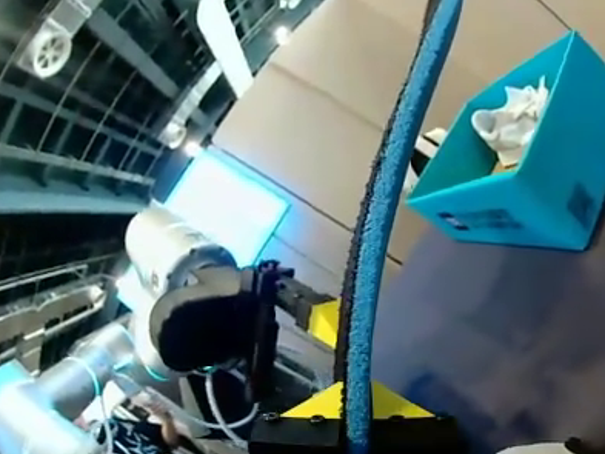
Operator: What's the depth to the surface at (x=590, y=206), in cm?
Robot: Its depth is about 26.9 cm.
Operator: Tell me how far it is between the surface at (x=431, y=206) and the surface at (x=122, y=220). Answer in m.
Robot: It's about 6.328 m.
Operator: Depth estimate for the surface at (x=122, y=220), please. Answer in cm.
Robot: Depth: 562.9 cm.
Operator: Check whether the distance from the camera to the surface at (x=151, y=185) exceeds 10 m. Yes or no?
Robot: no
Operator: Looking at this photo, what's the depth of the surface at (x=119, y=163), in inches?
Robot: Somewhere near 203.0 in.
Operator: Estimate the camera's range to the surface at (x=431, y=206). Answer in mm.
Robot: 537 mm from the camera.
